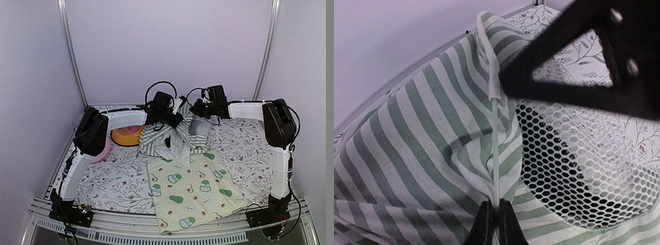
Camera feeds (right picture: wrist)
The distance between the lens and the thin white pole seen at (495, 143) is 109 mm.
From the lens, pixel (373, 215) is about 97 mm away.
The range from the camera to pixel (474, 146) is 118 mm.
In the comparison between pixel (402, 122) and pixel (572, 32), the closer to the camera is pixel (572, 32).
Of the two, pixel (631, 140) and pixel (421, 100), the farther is pixel (631, 140).
